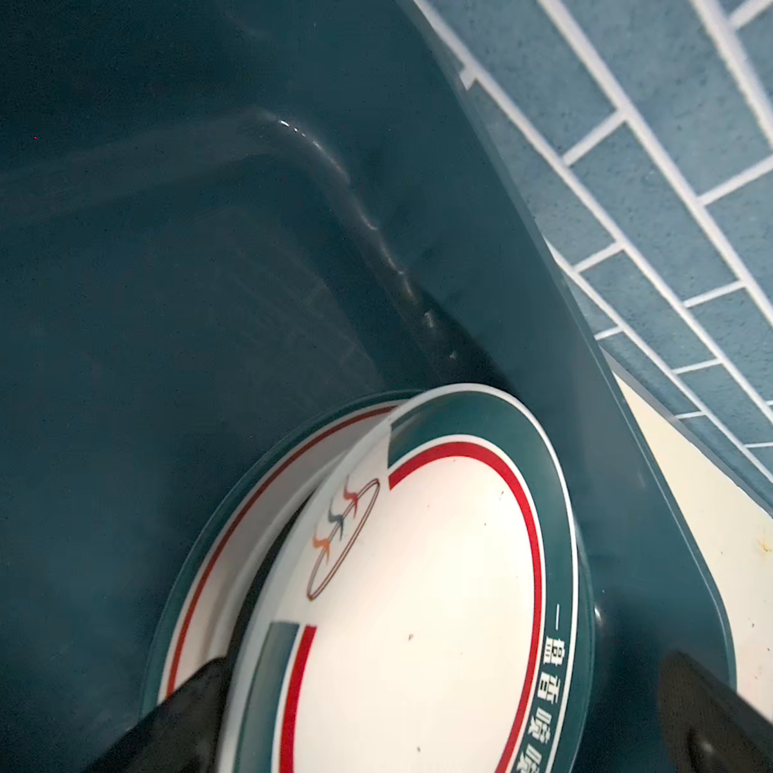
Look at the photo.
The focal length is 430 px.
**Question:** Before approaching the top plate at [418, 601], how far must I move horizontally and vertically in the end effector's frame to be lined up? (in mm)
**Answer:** The gripper should go 9 mm to the left and 40 mm down.

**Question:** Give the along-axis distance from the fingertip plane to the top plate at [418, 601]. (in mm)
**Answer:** Approximately 55 mm.

